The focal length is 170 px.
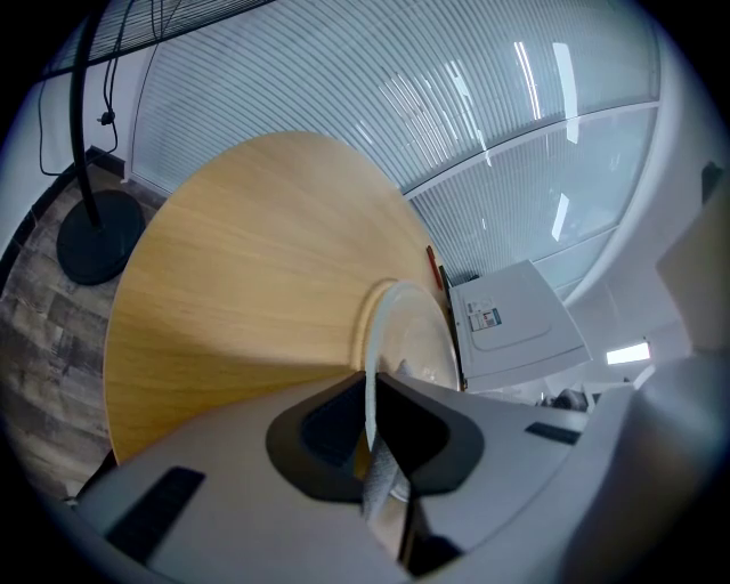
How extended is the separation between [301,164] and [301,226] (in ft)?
0.270

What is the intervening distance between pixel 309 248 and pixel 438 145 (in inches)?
25.78

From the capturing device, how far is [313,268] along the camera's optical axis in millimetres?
116

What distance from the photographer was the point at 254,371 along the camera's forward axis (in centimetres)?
6.5

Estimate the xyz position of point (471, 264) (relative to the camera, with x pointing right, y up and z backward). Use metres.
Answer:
(0.720, 0.189, -1.063)

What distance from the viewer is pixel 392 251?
9.98 inches

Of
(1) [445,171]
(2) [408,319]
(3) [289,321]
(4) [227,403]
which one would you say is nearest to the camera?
(4) [227,403]

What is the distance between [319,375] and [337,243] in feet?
0.352

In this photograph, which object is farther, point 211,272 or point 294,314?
point 294,314

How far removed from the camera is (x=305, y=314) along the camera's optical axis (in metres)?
0.099

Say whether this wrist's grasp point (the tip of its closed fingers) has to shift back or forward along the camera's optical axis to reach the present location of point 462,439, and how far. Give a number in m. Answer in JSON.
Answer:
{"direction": "back", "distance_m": 0.068}

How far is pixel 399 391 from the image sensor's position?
8.1 centimetres

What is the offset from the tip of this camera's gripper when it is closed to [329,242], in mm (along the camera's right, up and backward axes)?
(-39, 95, -29)

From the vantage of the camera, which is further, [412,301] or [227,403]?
[412,301]

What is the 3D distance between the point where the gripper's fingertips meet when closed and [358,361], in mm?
24

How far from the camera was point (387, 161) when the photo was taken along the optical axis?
1.713ft

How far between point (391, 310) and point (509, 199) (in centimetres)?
91.1

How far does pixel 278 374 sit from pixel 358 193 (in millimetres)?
245

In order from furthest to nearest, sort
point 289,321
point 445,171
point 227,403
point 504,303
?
point 445,171 → point 504,303 → point 289,321 → point 227,403

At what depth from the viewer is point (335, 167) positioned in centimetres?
20.2

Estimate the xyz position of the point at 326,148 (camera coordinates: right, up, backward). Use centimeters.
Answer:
(-5.6, 20.5, -20.2)

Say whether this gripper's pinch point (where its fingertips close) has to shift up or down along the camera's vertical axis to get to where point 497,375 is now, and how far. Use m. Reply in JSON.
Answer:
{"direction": "down", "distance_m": 0.097}

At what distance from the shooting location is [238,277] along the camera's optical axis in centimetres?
7.3

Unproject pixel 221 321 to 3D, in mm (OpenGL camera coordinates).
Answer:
(-62, -13, -61)

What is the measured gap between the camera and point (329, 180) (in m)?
0.175

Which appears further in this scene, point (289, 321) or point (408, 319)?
point (408, 319)

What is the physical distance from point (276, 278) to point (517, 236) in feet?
4.110
